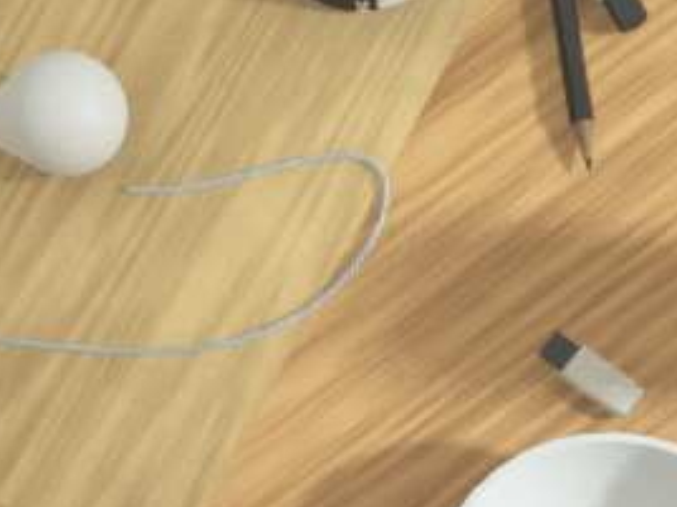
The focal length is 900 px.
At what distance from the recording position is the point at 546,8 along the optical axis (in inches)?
17.03

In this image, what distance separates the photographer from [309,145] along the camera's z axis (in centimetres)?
42.5

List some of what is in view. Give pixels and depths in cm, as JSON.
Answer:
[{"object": "plug", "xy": [592, 374], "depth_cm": 37.4}, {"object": "bulb", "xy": [44, 114], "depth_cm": 38.3}, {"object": "pencil", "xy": [572, 51], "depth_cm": 41.5}]

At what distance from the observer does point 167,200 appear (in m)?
0.424

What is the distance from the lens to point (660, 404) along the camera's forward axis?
1.238 ft

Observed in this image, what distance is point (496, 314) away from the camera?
39.4 centimetres
